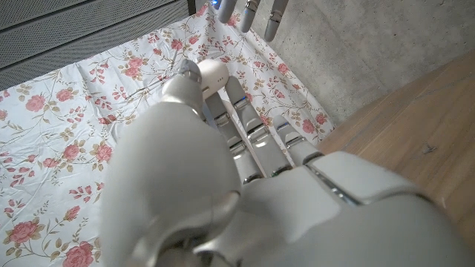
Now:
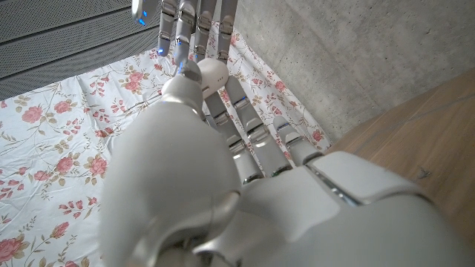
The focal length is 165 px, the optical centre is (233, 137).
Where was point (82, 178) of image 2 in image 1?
[88, 164]
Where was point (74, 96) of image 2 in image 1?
[75, 83]
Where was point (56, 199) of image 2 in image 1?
[65, 185]
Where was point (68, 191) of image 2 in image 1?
[77, 177]
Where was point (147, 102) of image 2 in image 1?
[148, 88]
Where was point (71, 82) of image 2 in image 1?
[71, 70]
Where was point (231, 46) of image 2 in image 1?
[232, 27]
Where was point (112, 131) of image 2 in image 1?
[115, 118]
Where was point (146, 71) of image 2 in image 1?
[145, 56]
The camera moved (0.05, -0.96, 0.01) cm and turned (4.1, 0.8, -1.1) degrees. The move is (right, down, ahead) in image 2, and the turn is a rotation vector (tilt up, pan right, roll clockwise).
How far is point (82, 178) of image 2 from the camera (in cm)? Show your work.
In image 1: (88, 164)
Lens distortion: small
With the camera's turn undone = (88, 164) rotated by (-4.1, -0.8, 1.1) degrees = (81, 174)
Disparity in y = 174 - 178 = -4 px, too small to triangulate
Depth ≈ 57.9 cm
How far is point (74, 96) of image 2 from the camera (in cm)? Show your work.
In image 1: (75, 83)
Lens distortion: small
With the camera's turn undone = (75, 83) rotated by (-4.1, -0.8, 1.1) degrees = (75, 92)
Disparity in y = 92 - 96 = -4 px, too small to triangulate
Depth ≈ 67.3 cm
